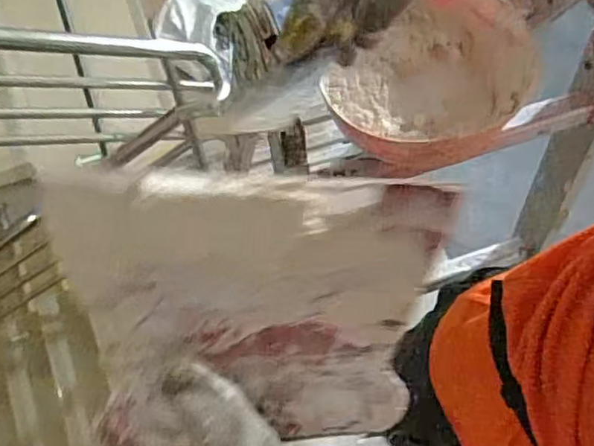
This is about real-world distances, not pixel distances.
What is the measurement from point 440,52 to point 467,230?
0.308 m

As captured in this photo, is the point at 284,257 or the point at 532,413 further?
the point at 532,413

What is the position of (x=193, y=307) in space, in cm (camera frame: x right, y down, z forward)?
(-4.2, 3.4, 24.2)

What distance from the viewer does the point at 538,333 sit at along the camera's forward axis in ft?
1.477

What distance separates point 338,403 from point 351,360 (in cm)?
2.1

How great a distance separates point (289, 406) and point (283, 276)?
2.41 inches

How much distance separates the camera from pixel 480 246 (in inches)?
34.06

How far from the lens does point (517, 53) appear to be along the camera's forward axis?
0.626m

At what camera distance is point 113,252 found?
226mm

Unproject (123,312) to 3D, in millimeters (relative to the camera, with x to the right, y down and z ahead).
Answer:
(-68, 35, 234)

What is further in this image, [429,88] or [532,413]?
[429,88]

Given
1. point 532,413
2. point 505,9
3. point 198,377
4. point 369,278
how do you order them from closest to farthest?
point 198,377 < point 369,278 < point 532,413 < point 505,9

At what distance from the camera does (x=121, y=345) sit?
9.28 inches

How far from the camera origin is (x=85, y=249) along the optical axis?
0.224m

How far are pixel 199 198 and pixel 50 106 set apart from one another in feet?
7.295

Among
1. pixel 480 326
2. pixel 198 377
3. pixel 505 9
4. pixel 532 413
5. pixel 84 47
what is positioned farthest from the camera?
pixel 84 47

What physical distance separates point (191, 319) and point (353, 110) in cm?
39.6

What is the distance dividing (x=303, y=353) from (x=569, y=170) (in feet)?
1.860

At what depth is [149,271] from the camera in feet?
0.763

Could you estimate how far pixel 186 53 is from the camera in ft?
6.953

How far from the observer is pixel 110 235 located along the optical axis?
8.80 inches

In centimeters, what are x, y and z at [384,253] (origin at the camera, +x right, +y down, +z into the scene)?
(3.9, 1.4, 26.2)
